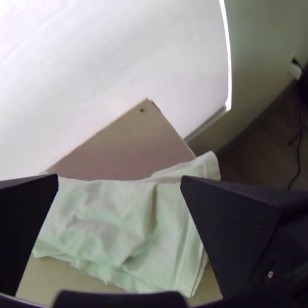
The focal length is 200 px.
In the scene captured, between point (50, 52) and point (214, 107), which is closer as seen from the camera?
point (50, 52)

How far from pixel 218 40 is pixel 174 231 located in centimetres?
42.6

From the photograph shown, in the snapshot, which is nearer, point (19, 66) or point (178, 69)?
point (19, 66)

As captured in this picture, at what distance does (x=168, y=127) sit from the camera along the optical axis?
30.9 cm

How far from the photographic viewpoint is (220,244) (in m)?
0.076

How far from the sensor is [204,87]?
0.513 metres

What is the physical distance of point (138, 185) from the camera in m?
0.222

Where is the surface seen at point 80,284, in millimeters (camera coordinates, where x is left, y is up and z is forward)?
(104, -215, 248)

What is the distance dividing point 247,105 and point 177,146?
2.229 ft

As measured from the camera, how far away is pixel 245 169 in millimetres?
1052

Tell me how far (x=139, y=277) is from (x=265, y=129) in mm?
1159

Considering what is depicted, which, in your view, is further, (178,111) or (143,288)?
(178,111)

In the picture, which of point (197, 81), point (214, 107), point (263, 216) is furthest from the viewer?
point (214, 107)

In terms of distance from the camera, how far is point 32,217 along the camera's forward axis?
0.236ft

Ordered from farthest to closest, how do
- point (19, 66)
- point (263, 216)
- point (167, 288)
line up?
1. point (19, 66)
2. point (167, 288)
3. point (263, 216)

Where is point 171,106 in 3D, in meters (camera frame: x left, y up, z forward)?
(-0.047, 0.121, 0.496)

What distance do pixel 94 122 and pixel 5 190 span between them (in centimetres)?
34.8

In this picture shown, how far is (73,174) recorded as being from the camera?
0.331 m

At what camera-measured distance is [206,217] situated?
8.7 cm

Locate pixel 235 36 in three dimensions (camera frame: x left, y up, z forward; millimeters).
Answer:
(-234, 299, 422)

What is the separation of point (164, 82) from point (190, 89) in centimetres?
10.4

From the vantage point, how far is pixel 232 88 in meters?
0.611

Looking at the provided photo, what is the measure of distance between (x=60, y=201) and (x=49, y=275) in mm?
164
